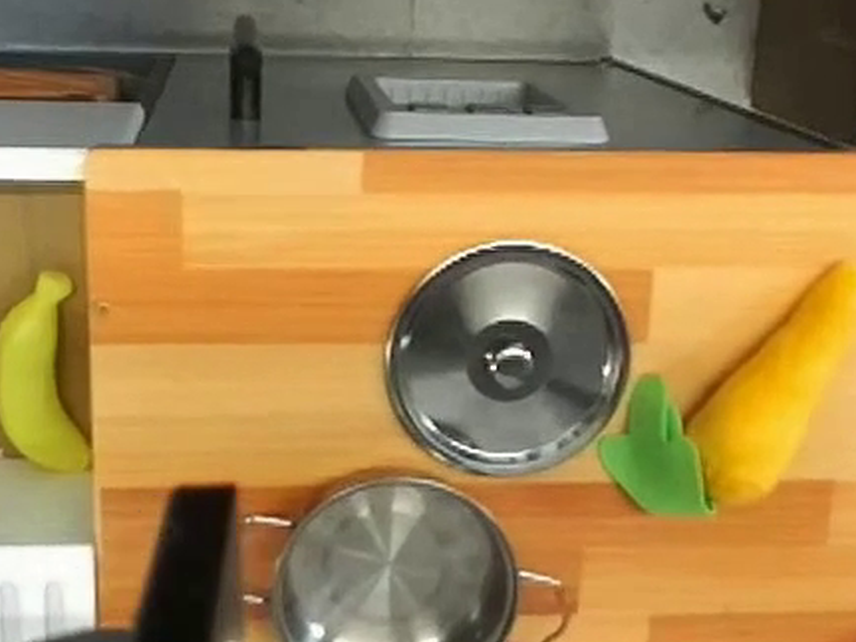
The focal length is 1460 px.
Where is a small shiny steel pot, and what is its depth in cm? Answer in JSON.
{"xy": [400, 589], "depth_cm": 60.7}
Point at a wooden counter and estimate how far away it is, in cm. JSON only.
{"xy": [257, 221], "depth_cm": 56.2}
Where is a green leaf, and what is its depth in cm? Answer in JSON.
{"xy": [654, 458], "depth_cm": 59.1}
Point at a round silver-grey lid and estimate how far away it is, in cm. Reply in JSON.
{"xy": [509, 354], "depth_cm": 58.3}
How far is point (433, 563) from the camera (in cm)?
60.4
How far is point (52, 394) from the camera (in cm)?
66.3
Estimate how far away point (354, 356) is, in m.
0.579
